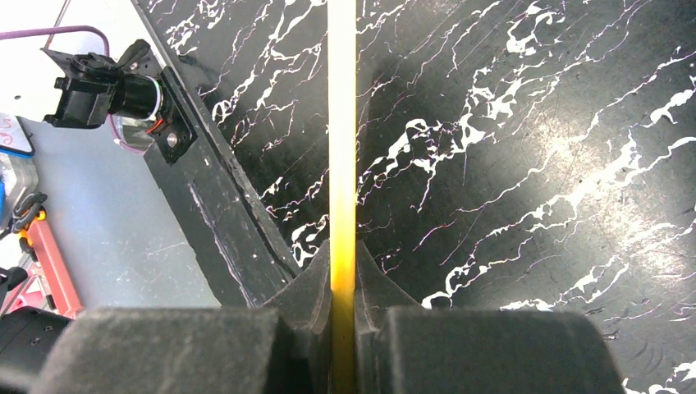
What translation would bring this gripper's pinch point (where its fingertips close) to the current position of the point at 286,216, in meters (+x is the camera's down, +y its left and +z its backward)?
(0.001, 0.067, -0.279)

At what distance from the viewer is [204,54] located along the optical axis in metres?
0.481

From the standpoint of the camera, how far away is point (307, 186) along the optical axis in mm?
412

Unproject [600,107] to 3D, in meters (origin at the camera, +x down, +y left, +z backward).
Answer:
(-0.073, -0.199, -0.278)

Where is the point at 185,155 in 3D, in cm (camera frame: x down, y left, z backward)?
(-6.5, 23.5, -51.0)

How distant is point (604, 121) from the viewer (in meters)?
0.277

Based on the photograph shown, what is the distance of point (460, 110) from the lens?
0.328 metres

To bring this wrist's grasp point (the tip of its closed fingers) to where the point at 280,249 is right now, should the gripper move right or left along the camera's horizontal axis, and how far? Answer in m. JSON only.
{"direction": "left", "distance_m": 0.078}

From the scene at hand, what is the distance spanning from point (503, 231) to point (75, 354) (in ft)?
1.074

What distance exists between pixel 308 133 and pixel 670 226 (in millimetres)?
335

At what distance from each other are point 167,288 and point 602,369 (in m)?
0.606

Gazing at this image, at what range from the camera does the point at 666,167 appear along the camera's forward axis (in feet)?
0.855

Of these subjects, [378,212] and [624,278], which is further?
[378,212]

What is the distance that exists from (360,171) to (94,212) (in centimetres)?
53.2

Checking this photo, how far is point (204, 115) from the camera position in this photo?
0.486 meters

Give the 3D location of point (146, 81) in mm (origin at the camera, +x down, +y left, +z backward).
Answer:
(-166, 282, -493)

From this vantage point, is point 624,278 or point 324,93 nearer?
point 624,278

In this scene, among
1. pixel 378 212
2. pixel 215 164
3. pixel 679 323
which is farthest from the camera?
pixel 215 164

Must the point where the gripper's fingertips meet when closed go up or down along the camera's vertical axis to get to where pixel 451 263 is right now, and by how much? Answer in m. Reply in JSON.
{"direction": "down", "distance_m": 0.043}

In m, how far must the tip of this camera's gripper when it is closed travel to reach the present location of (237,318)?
0.115

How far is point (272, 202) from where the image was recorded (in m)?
0.437

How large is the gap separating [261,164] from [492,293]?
29.8 centimetres

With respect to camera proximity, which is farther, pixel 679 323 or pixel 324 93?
pixel 324 93

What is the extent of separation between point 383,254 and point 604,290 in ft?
0.628

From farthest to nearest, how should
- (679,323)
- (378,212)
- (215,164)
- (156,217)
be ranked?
(156,217), (215,164), (378,212), (679,323)

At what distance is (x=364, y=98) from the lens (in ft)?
1.222

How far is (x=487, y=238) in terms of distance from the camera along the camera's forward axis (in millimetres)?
322
